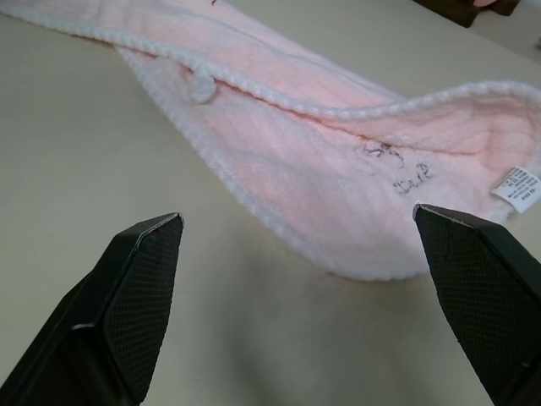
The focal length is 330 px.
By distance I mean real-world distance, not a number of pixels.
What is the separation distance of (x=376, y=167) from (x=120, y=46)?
0.210 metres

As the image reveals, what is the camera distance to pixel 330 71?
25.1 centimetres

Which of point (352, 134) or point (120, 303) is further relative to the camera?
point (352, 134)

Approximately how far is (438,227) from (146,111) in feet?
0.616

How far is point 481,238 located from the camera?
0.071m

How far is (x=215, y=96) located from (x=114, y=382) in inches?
7.84

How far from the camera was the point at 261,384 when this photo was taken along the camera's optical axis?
0.126m

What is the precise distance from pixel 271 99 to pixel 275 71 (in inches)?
1.19

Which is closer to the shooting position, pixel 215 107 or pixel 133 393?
pixel 133 393

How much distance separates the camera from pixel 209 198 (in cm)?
17.8

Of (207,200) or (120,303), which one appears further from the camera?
(207,200)

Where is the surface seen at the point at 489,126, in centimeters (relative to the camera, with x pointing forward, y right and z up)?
(20.2, 13.7, 4.7)

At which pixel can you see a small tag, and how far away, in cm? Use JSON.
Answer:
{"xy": [516, 182], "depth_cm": 19.4}

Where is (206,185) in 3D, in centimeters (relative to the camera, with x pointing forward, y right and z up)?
(18.4, -3.3, 0.9)

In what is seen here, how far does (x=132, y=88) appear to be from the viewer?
22.7 cm

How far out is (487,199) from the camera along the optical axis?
7.77 inches

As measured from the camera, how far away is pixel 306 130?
8.84 inches

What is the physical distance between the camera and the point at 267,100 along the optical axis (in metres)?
0.231
